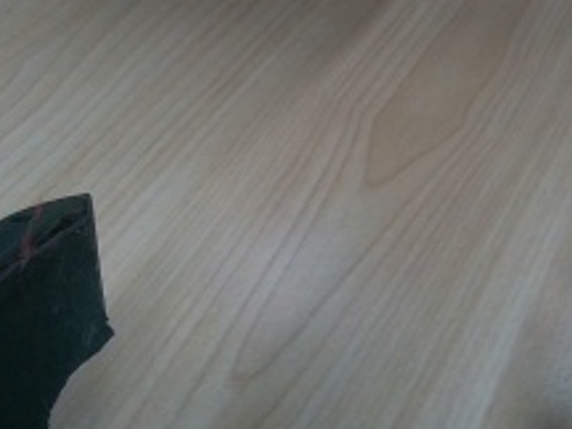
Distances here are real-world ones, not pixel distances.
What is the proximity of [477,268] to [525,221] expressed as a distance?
18mm

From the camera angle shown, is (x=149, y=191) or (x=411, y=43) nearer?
(x=149, y=191)

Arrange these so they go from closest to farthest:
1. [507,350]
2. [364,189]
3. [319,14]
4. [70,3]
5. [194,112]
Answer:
[507,350], [364,189], [194,112], [319,14], [70,3]

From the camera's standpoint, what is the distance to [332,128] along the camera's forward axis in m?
0.16

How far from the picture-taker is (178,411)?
12.1 centimetres

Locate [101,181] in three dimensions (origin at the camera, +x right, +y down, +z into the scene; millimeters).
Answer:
(-51, -9, 163)

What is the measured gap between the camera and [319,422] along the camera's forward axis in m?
0.12

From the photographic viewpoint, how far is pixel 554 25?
17.7 cm

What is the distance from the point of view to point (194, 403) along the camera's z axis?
12.1 cm

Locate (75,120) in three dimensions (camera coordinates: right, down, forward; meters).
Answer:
(-0.064, -0.029, 0.180)

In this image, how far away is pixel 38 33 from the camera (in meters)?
0.21

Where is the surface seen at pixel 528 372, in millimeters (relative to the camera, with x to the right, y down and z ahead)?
(49, 32, 114)

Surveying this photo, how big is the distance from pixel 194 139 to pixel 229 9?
0.209ft

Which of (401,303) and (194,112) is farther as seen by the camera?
(194,112)

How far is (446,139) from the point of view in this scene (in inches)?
6.09

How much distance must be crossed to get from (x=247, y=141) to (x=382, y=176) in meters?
0.04

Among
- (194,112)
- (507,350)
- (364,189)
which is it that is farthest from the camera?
(194,112)

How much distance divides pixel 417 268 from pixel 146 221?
2.77 inches

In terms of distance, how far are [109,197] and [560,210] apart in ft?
0.38

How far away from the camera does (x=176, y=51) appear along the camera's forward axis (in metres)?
0.19

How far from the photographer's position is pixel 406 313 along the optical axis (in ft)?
0.41

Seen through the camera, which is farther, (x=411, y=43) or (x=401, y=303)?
(x=411, y=43)
